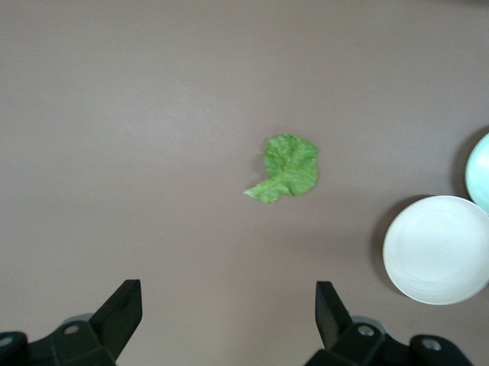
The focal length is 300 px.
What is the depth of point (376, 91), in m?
0.591
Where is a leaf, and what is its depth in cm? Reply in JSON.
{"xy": [291, 156], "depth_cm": 60.5}
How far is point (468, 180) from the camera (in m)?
0.582
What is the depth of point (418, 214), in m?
0.602
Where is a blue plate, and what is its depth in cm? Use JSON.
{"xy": [477, 164], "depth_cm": 58.1}
